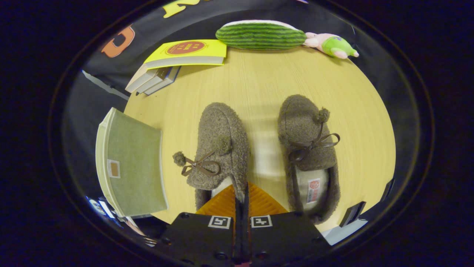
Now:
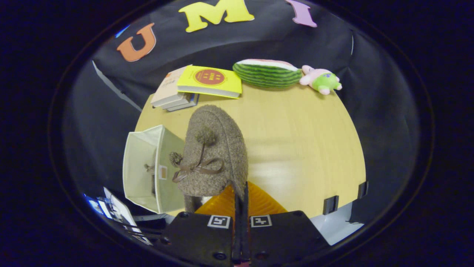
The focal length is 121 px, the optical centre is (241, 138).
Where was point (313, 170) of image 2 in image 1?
[338, 166]
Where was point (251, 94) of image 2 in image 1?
[241, 59]
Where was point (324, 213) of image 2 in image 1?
[341, 225]
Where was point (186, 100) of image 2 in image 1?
[159, 77]
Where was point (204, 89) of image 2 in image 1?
[177, 60]
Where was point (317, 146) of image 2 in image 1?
[342, 127]
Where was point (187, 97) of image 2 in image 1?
[159, 74]
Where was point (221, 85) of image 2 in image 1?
[199, 52]
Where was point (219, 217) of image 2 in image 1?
on the gripper
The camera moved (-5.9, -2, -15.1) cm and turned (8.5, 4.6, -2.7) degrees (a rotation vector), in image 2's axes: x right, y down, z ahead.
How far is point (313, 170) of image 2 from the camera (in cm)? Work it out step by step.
In image 1: (338, 166)
Lens distortion: too large to triangulate
Estimated depth ~ 34.5 cm
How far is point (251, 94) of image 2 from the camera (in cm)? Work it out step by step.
In image 1: (241, 59)
Lens distortion: too large to triangulate
Estimated depth ~ 48.8 cm
